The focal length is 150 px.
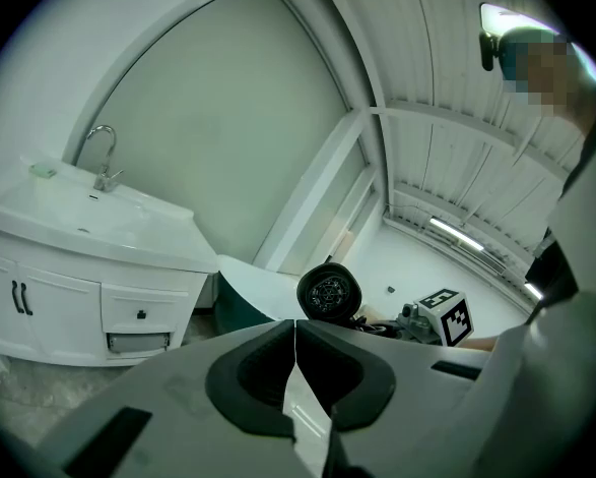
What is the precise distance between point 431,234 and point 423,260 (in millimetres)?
704

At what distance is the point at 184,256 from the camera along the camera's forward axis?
39.3 centimetres

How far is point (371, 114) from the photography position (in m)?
1.447

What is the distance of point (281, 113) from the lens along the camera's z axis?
0.979 metres

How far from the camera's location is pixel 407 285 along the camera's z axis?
3403mm

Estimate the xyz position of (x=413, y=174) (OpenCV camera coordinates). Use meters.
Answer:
(1.964, -1.103, 2.178)

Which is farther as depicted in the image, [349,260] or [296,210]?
[349,260]

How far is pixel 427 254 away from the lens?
333.6 centimetres

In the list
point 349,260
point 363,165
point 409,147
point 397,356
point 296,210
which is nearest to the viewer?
point 397,356

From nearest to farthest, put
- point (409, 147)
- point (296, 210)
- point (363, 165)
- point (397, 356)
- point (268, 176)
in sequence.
point (397, 356) → point (268, 176) → point (296, 210) → point (409, 147) → point (363, 165)

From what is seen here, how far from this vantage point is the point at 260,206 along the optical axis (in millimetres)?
1272

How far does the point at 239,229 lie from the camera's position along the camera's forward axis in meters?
1.214

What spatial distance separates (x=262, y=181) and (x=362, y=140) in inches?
62.75

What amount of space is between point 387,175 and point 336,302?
317.9 cm

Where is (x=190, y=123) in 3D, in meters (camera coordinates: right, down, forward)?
(-0.579, -0.645, 0.619)

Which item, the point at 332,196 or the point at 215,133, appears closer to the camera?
the point at 215,133

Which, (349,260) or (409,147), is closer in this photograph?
(409,147)

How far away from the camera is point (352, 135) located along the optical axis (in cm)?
143.2

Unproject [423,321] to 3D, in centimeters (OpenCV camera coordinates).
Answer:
(18.5, 11.8, 17.1)

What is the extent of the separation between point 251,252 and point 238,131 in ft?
3.368

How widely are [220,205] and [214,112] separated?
23.91 inches

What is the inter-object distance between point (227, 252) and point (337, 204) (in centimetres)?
164.2

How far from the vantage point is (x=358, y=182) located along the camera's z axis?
2231 mm
